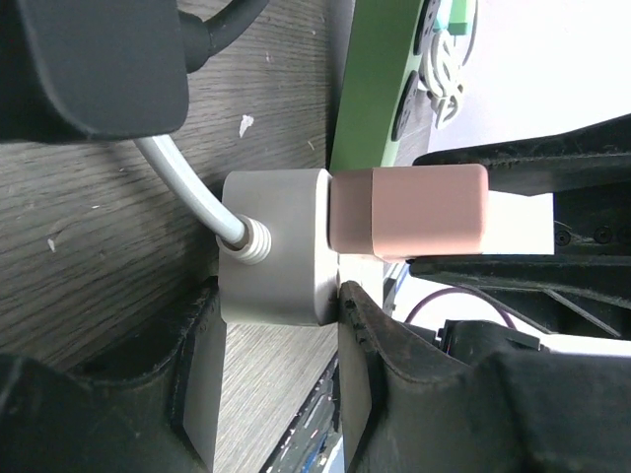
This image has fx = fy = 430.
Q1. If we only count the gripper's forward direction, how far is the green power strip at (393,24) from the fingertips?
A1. about 10 cm

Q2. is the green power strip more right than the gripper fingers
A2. yes

